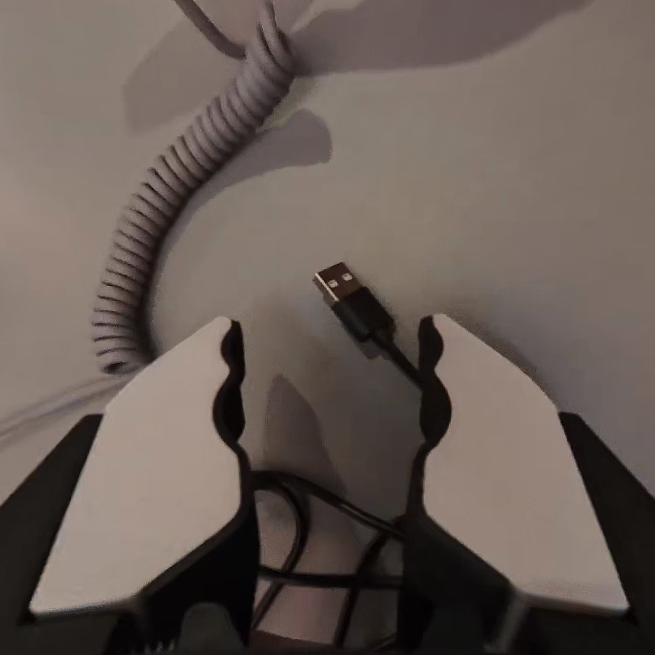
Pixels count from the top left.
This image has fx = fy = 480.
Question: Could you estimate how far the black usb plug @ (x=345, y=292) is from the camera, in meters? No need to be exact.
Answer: About 0.16 m

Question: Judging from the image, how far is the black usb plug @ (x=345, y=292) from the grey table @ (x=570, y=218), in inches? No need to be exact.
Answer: About 3 in

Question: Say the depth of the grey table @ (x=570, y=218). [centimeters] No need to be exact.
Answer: About 15 cm

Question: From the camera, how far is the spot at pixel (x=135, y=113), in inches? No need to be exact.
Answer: About 8 in

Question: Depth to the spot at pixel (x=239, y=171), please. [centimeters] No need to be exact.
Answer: About 19 cm

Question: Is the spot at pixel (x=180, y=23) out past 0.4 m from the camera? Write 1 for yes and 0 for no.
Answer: 0

